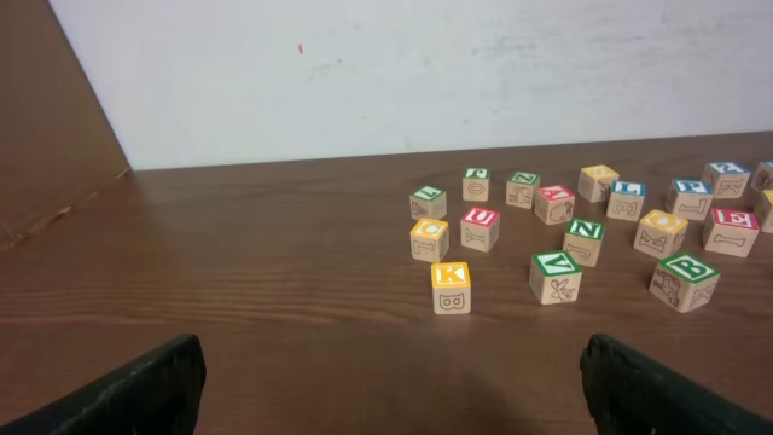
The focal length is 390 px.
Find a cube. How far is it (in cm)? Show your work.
Location: (661, 231)
Edges: (653, 255), (667, 212)
Apparent span = √((667 − 653)² + (255 − 212)²) = 45 px
Real span ≈ 4.1 cm
Depth = focal length × real span ÷ apparent span = 390 × 4.1 ÷ 45 = 35.5 cm
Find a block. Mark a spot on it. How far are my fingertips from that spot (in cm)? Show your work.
Where the fingertips would meet: pixel (385, 356), depth ≈ 9.5 cm
Block: pixel (683, 284), depth ≈ 28.8 cm
Forward = object depth − fingertip depth = 28.8 − 9.5 = 19.3 cm
Right of the fingertips ≈ 21.8 cm
Down from the fingertips ≈ 1.6 cm
Straight-line distance = √(forward² + right² + down²) = √(19.3² + 21.8² + 1.6²) = 29.2 cm
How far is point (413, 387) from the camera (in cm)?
26.8
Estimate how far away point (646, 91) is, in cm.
53.9
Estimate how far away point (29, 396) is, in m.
0.295
